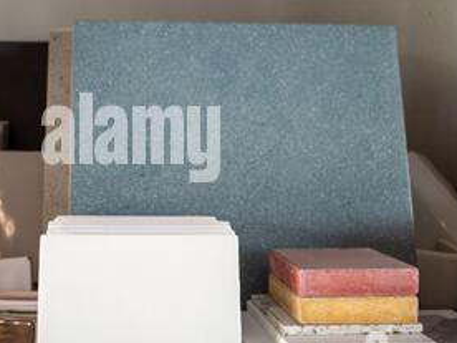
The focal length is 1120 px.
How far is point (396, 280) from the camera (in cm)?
80.6
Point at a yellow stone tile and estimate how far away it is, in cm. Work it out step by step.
Pixel: (345, 307)
Endpoints: (270, 295), (416, 314)
Apparent span = sqrt((416 - 270)^2 + (314 - 295)^2) = 147 px
True span ≈ 10.6 cm
Distance = focal length * true span / apparent span = 1120 * 10.6 / 147 = 80.8 cm
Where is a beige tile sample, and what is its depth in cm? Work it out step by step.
Pixel: (65, 100)
Endpoints: (43, 229), (63, 28)
Apparent span = sqrt((63 - 43)^2 + (229 - 28)^2) = 202 px
True span ≈ 19.6 cm
Distance = focal length * true span / apparent span = 1120 * 19.6 / 202 = 108.7 cm
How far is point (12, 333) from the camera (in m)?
0.841
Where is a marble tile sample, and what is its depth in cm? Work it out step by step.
Pixel: (267, 131)
Endpoints: (75, 82), (406, 171)
Apparent span = sqrt((406 - 75)^2 + (171 - 82)^2) = 343 px
True span ≈ 28.6 cm
Distance = focal length * true span / apparent span = 1120 * 28.6 / 343 = 93.4 cm
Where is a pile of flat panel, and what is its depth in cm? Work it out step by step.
Pixel: (139, 304)
Endpoints: (38, 304), (239, 305)
Apparent span = sqrt((239 - 38)^2 + (305 - 304)^2) = 201 px
True span ≈ 14.3 cm
Distance = focal length * true span / apparent span = 1120 * 14.3 / 201 = 79.7 cm
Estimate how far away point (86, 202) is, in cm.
92.0
